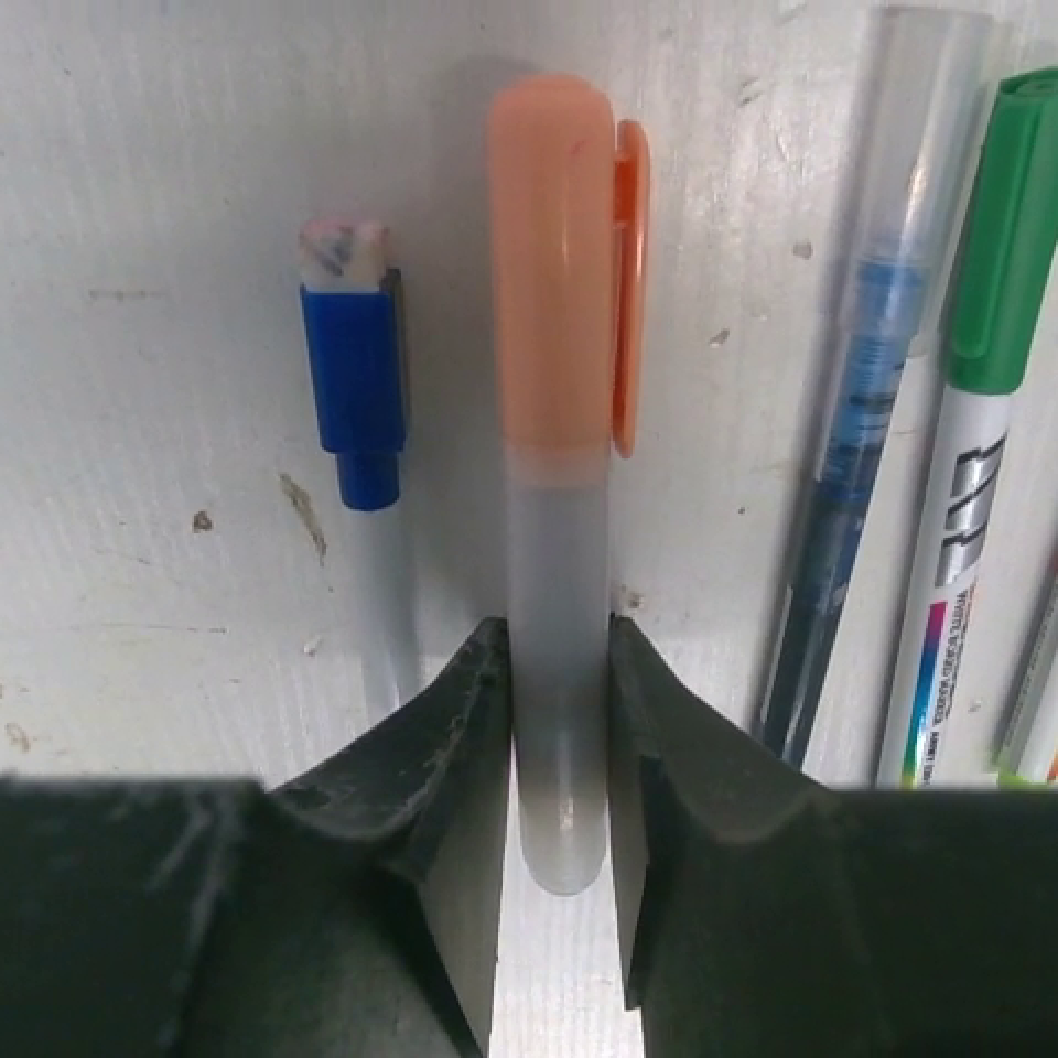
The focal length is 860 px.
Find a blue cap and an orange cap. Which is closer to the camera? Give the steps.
Blue cap: at (351, 329), depth ≈ 11.1 cm
Orange cap: at (567, 170), depth ≈ 9.1 cm
Depths: 9.1 < 11.1
Closer to the camera: orange cap
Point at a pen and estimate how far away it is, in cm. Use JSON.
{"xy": [1041, 111], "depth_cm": 10.6}
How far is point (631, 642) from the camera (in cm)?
12.8
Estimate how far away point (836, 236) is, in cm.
12.2
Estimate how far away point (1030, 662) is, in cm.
15.9
